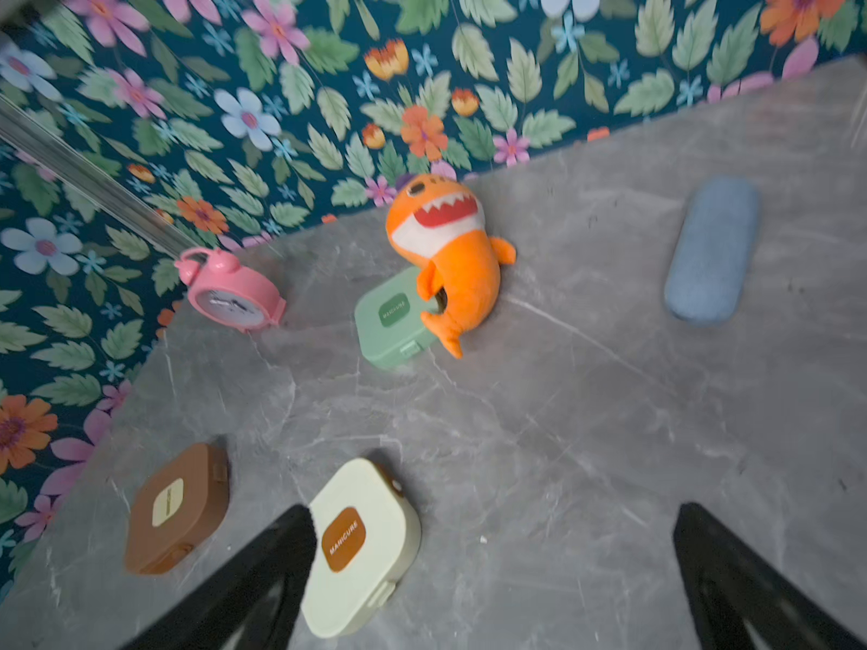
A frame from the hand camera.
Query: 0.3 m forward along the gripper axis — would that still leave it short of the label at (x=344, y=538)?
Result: No
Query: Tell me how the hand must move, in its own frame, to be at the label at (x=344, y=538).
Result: Left: 120 mm, down: 219 mm, forward: 146 mm
